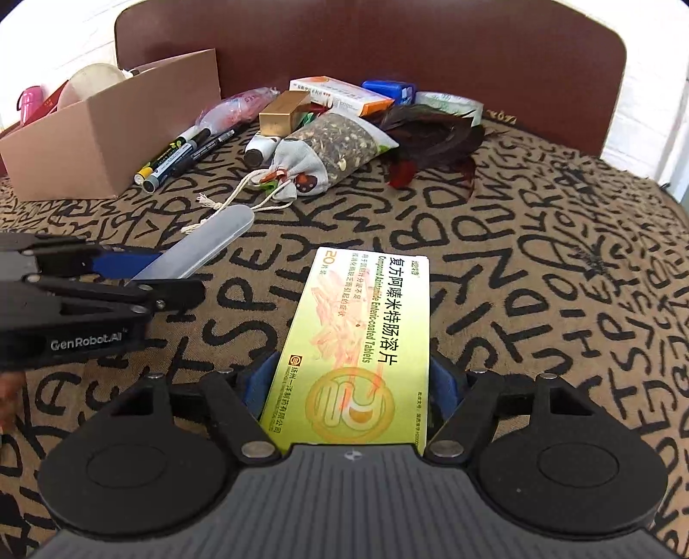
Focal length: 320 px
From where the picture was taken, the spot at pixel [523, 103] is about 37.8 cm away.
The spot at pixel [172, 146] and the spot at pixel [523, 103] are 49.0 cm apart.
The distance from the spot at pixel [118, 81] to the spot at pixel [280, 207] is 24.7 cm.
